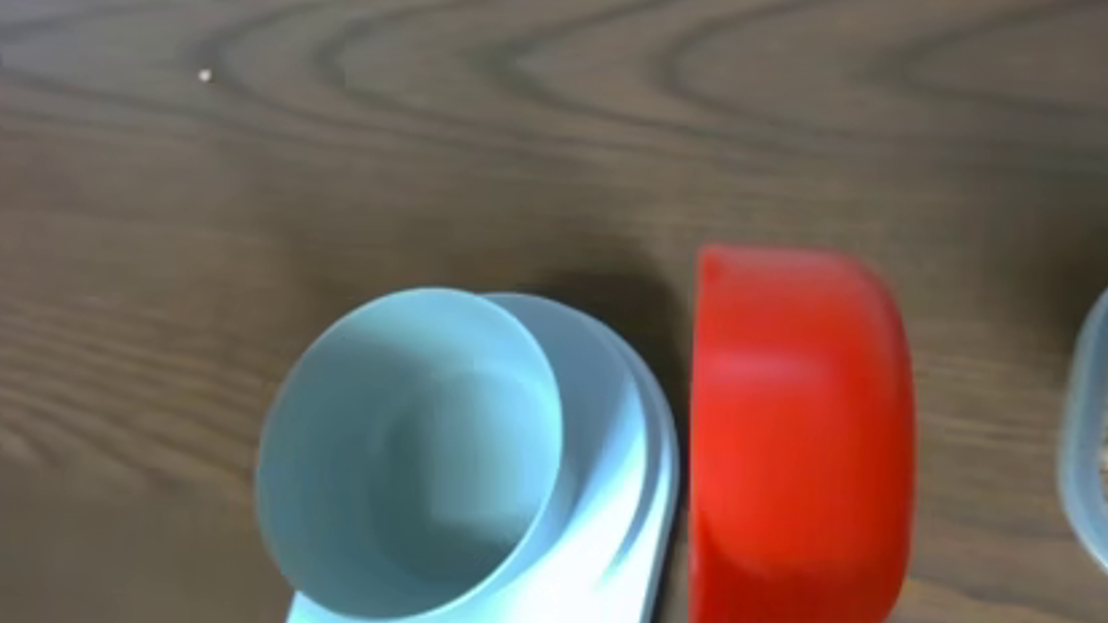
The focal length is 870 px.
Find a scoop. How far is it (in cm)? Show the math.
Position in the image: (804, 372)
Opposite edges: (692, 472), (912, 477)
Size in pixels = √((912 − 692)² + (477 − 472)²) = 220 px
True size ≈ 2.7 cm
Distance from the camera = focal length × true size / size in pixels = 870 × 2.7 / 220 = 10.7 cm
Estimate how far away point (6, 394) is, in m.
0.474
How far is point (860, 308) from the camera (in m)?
0.111
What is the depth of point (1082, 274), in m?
0.340
